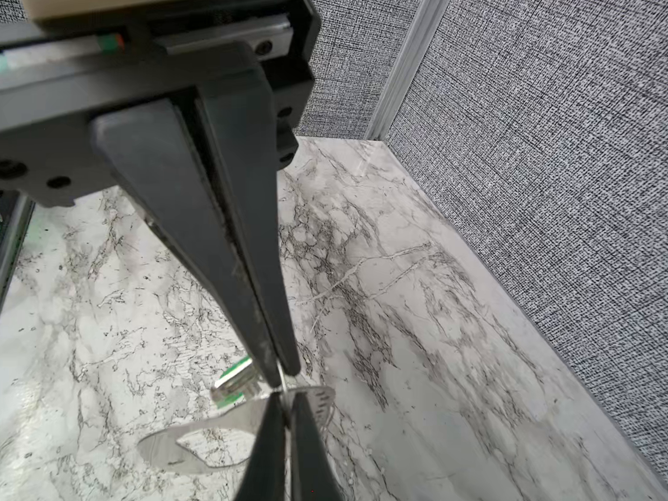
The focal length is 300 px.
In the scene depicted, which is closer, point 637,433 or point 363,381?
point 363,381

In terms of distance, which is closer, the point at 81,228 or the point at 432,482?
the point at 432,482

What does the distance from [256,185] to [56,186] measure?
62 millimetres

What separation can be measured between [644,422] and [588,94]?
1.422 ft

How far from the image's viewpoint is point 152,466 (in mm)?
248

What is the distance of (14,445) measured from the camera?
219 mm

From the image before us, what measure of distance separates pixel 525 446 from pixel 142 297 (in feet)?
1.580

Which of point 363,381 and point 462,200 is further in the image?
point 462,200

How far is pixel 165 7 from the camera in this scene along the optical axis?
72 mm

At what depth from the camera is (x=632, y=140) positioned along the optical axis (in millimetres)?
464

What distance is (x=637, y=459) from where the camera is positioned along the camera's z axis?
0.449m

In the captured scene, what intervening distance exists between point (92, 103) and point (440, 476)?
40.8cm

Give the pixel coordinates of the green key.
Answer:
(234, 381)

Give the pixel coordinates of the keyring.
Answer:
(160, 448)

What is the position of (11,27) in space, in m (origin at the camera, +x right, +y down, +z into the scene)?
(-0.074, -0.048, 0.057)

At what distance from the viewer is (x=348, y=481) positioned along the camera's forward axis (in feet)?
0.995

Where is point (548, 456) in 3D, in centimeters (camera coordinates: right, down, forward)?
(24.5, 22.4, 40.2)

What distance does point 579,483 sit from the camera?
0.394m

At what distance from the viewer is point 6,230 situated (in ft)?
1.019
